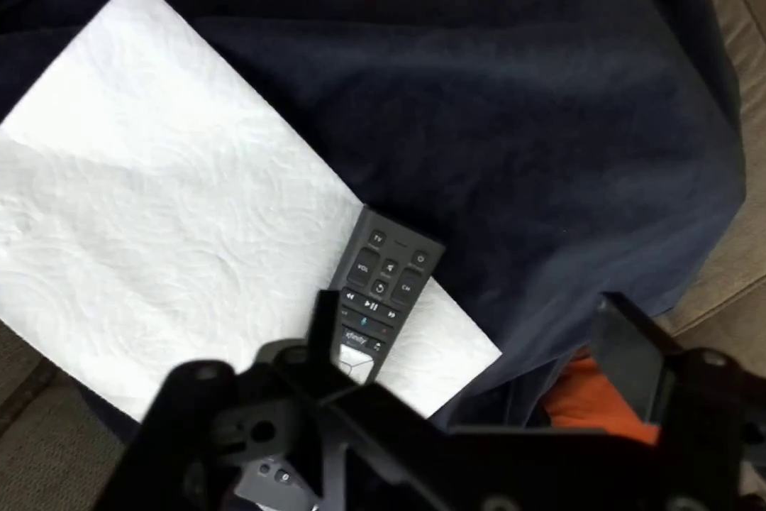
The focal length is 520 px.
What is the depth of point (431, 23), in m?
0.287
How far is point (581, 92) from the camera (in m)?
0.307
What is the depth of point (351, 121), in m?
0.295
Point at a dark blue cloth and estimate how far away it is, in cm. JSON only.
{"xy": [513, 141], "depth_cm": 30.9}
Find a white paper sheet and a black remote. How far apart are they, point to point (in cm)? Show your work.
White paper sheet: at (194, 213), depth ≈ 28.1 cm
Black remote: at (386, 283), depth ≈ 29.3 cm
Offset across the image ≈ 11.1 cm
Depth offset = 29.3 − 28.1 = 1.2 cm
Straight-line distance = √(offset across the image² + depth offset²) = √(11.1² + 1.2²) = 11.2 cm
